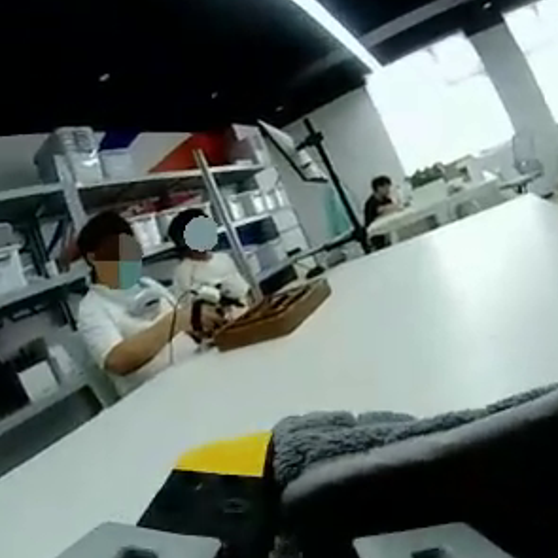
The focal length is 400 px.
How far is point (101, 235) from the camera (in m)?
1.465
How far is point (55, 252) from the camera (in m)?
2.716
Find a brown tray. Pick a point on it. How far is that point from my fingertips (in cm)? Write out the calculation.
Where the fingertips would meet: at (271, 408), depth ≈ 12.4 cm
Brown tray: at (275, 316), depth ≈ 105.3 cm
Forward = object depth − fingertip depth = 105.3 − 12.4 = 92.9 cm
Right of the fingertips ≈ -0.9 cm
Down from the fingertips ≈ 11.5 cm
Straight-line distance = √(forward² + right² + down²) = √(92.9² + (-0.9)² + 11.5²) = 93.6 cm
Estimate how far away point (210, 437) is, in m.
0.558
